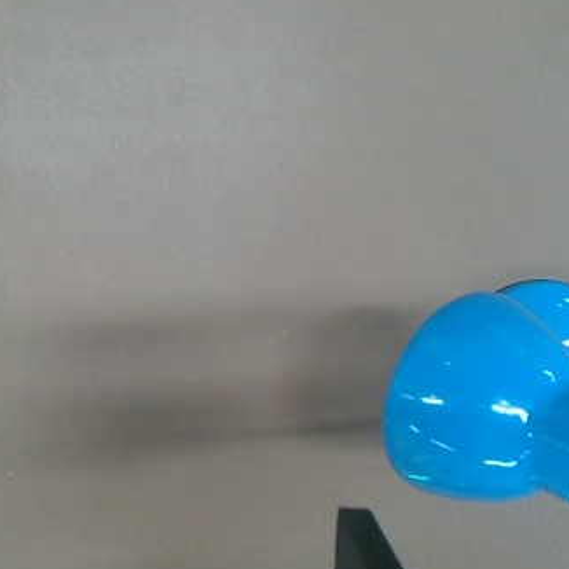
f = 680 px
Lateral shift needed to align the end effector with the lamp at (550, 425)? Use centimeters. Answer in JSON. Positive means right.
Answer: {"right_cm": 17.9}
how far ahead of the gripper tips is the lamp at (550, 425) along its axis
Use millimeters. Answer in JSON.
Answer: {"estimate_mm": 142}
